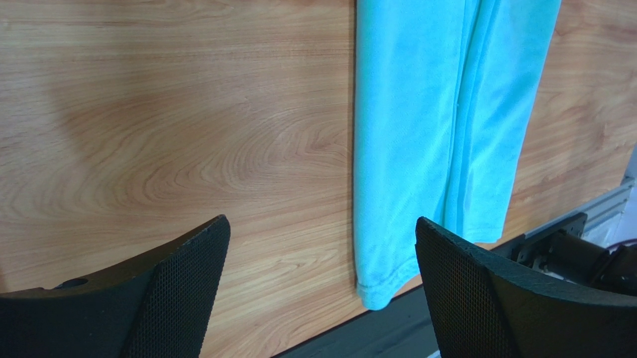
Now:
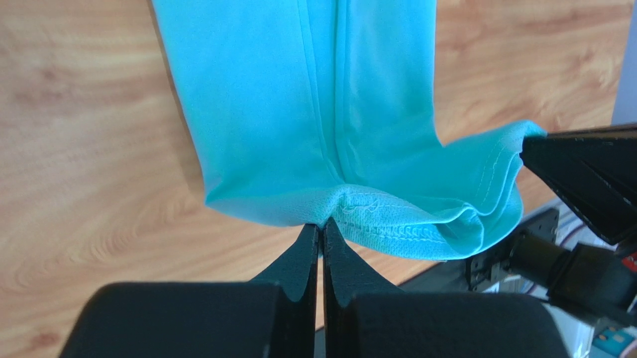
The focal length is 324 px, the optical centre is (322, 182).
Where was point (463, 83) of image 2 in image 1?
[554, 71]
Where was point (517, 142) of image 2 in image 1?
moved
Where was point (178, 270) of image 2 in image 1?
[296, 212]
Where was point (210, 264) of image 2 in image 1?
[324, 211]
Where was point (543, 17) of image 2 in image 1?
[622, 23]
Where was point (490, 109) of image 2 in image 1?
[565, 103]
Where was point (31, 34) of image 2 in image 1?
out of view
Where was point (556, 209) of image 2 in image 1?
[585, 213]
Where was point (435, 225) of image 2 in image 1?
out of view
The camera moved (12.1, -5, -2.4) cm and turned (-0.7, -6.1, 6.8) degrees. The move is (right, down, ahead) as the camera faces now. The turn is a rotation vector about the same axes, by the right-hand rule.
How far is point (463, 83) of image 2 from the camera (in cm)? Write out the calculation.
In image 1: (554, 71)
Lens distortion: small
Without the rotation = (554, 71) rotated by (0.7, 6.1, -6.8) degrees = (595, 25)
Parallax in x = 595 - 463 = 132 px
Pixels from centre = 595 - 322 = 273 px
Depth = (focal length × move right - pixels from centre × move ahead) / parallax = (324 × 12.1 - 273 × (-2.4)) / 132 = (3920.4 - (-655.2)) / 132 = 4575.6 / 132 = 34.7 cm
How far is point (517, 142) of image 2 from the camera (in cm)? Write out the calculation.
In image 1: it moved, so can't triangulate
Estimated depth ≈ 19.8 cm
